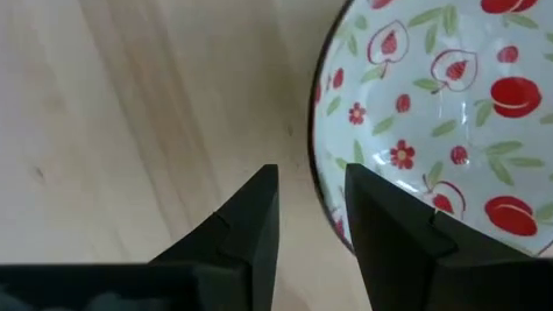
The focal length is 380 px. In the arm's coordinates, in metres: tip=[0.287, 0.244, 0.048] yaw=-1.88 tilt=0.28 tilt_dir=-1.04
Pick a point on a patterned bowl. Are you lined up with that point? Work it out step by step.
Patterned bowl: pixel (466, 100)
Where the gripper would land: (284, 146)
Error right in the picture ≈ 0.078 m
Error up in the picture ≈ 0.020 m
Picture right, in the arm's axes = (cos(yaw), sin(yaw)) = (cos(-1.88), sin(-1.88)) = (-0.304, -0.953)
Picture up, in the arm's axes = (-sin(yaw), cos(yaw)) = (0.953, -0.304)
Move = error right · picture right + error up · picture up = 0.078 · (-0.304, -0.953) + 0.020 · (0.953, -0.304) = (-0.005, -0.080) m
New position = tip + move = (0.287, 0.244) + (-0.005, -0.080) = (0.282, 0.164) m
Distance to move = √((-0.005)² + (-0.080)²) = 0.080 m
Lined up (within 0.02 m)? 0.080 ≥ 0.02, so no
